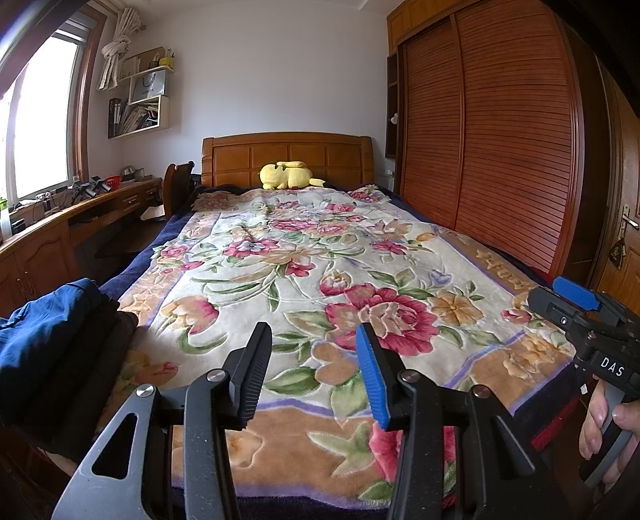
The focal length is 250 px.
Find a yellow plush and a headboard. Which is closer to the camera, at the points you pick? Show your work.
Yellow plush: pixel (292, 174), depth ≈ 164.1 cm
Headboard: pixel (341, 159), depth ≈ 186.7 cm
Depths: 164.1 < 186.7
Answer: yellow plush
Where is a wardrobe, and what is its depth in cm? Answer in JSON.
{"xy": [503, 136], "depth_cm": 71.7}
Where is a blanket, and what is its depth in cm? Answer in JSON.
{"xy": [312, 262], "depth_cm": 77.0}
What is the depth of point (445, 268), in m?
0.745
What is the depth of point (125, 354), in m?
0.364
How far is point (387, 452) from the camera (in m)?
0.235
